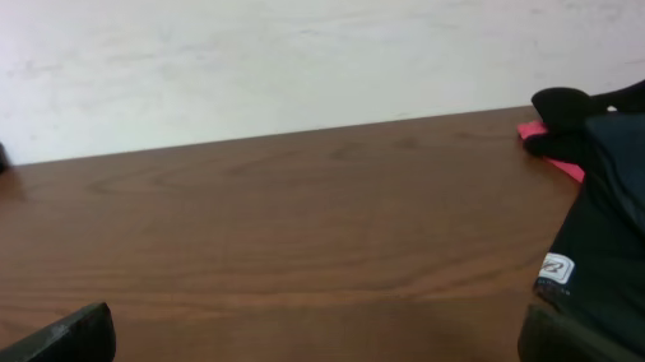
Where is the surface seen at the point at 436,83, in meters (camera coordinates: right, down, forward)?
(0.159, -0.136, 0.583)

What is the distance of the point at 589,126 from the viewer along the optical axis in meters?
0.416

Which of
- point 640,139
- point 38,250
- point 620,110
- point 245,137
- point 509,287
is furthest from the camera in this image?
point 245,137

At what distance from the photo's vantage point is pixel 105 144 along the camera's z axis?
0.633 meters

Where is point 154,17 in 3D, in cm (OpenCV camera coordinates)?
(-22.2, -21.7, 54.3)

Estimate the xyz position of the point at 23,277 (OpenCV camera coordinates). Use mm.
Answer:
(-296, 95, 399)

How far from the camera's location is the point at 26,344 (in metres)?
0.072

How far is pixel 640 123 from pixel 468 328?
0.279 meters

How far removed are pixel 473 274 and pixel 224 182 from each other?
0.311m

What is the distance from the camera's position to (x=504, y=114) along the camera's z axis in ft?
1.919

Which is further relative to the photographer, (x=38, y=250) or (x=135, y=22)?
(x=135, y=22)

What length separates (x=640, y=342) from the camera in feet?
0.850

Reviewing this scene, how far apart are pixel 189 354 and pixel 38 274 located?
21.4cm

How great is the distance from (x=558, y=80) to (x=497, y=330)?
0.434 metres

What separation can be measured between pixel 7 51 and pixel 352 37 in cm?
48.1

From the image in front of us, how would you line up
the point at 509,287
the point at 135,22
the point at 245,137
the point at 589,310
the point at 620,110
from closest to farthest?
the point at 589,310 < the point at 509,287 < the point at 620,110 < the point at 135,22 < the point at 245,137

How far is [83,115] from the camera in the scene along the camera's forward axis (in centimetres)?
61.0

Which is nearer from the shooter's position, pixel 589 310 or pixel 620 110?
pixel 589 310

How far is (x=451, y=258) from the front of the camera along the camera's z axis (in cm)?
35.1

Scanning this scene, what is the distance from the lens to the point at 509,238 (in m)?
0.363

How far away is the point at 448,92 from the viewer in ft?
1.934

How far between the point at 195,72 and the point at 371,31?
24.8 cm

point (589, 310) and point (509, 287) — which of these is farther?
point (509, 287)
